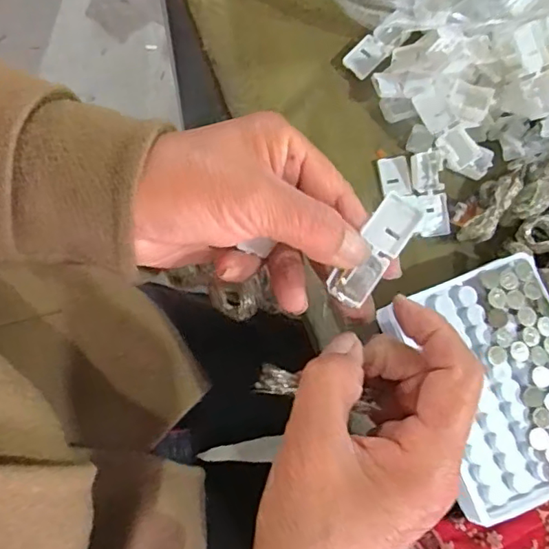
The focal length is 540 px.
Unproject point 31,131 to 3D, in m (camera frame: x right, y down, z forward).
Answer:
(-0.096, -0.057, 0.214)

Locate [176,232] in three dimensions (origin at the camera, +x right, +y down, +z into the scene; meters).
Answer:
(-0.041, -0.017, 0.223)

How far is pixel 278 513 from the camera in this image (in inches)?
8.02

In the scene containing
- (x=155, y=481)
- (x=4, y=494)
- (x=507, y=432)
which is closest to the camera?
(x=4, y=494)

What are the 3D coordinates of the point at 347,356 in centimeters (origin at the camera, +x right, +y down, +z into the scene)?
(3.1, 3.4, 22.7)

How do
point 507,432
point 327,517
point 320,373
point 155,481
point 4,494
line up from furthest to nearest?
point 155,481 > point 507,432 > point 320,373 > point 327,517 > point 4,494

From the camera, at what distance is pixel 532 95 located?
0.328 meters

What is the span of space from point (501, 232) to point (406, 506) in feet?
0.717

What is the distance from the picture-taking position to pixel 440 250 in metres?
0.351

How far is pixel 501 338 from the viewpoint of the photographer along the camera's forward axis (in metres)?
0.304

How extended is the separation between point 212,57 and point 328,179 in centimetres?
17.3

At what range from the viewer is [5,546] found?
0.182 meters

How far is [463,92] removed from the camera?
35.1cm

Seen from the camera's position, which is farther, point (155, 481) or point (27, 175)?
point (155, 481)

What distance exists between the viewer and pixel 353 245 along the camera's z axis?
236mm

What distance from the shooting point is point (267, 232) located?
22.1 centimetres

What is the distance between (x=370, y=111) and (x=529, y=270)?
14.5 cm

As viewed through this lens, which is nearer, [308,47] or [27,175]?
[27,175]

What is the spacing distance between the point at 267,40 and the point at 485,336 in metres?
0.239

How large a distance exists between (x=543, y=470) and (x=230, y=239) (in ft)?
0.717

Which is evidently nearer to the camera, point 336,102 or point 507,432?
point 507,432

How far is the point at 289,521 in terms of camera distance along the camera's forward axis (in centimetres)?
20.1

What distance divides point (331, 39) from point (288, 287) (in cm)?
22.4
